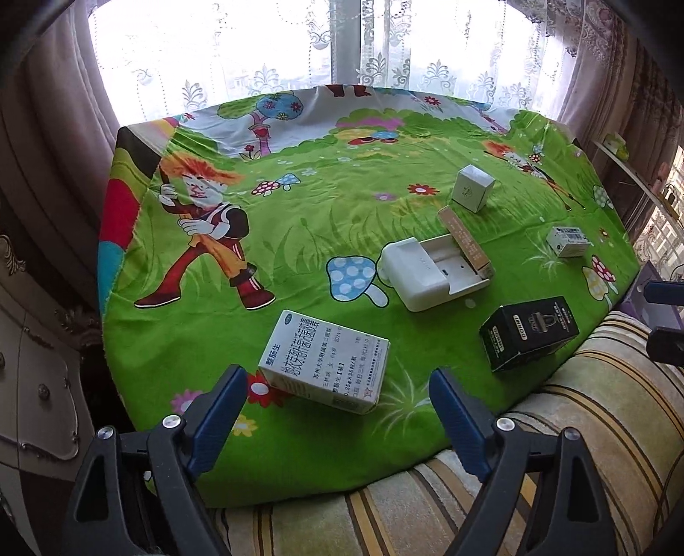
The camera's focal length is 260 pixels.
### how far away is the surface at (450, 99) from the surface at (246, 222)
665 mm.

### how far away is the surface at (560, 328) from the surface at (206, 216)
362 mm.

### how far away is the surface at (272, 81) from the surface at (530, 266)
646 mm.

